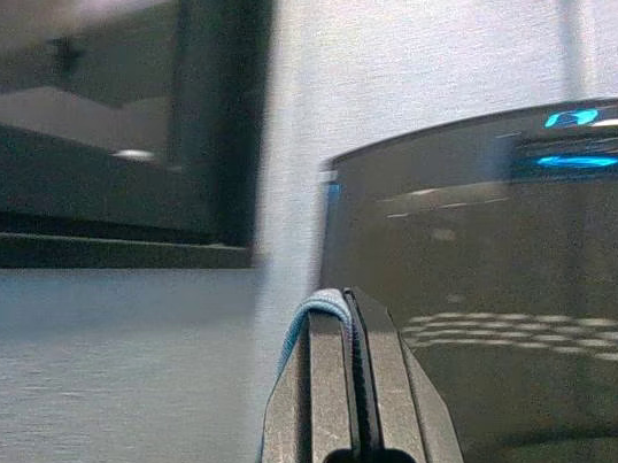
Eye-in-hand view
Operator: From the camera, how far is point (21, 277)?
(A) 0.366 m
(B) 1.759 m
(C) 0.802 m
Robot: (A) 0.366 m
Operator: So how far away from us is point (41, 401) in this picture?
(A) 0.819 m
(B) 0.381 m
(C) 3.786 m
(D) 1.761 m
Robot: (B) 0.381 m
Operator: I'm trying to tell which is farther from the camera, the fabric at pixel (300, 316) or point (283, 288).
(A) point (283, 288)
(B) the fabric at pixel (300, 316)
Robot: (A) point (283, 288)
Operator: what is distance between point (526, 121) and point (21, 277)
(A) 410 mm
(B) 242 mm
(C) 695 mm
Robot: (A) 410 mm
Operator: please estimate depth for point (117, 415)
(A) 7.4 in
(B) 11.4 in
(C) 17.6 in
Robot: (C) 17.6 in
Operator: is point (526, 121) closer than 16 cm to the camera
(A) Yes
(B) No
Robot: (B) No
